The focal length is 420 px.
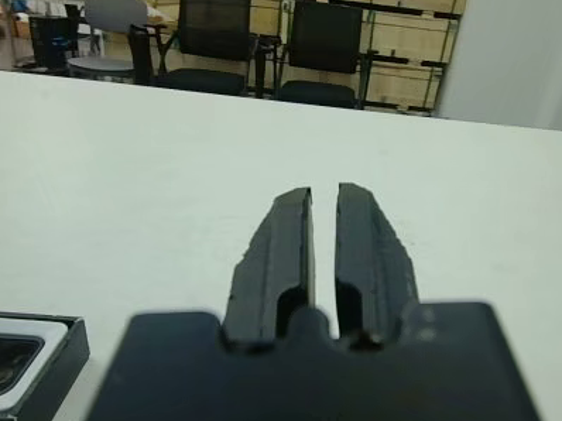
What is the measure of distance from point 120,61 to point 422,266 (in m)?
2.45

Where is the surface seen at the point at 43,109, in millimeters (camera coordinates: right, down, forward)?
(-268, -114, 502)

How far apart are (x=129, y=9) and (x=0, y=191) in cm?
228.2

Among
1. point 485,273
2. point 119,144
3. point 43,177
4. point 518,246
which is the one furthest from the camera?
point 119,144

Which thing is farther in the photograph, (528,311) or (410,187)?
(410,187)

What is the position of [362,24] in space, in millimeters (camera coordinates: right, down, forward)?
(480, -1095, 2447)

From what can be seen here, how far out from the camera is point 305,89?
2256 mm

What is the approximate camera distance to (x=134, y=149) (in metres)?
0.41

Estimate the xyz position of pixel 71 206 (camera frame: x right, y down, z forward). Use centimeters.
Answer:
(-14.5, -0.2, 30.7)

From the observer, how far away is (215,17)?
2337 millimetres

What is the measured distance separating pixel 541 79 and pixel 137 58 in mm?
2045

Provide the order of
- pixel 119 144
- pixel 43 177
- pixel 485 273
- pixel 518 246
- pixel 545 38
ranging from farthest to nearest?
pixel 545 38, pixel 119 144, pixel 43 177, pixel 518 246, pixel 485 273

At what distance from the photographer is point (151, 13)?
101.93 inches

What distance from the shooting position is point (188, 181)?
35.7 cm

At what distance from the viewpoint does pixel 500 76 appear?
2.13 metres

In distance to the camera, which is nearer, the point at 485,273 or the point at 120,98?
the point at 485,273

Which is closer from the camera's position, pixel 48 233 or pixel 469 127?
pixel 48 233

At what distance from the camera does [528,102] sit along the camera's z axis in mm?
2085

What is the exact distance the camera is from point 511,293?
245 mm

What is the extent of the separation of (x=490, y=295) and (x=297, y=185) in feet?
0.60

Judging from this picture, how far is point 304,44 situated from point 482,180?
2.14 meters

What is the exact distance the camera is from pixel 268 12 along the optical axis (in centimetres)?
254.2

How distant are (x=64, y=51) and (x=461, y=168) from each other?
3.40m
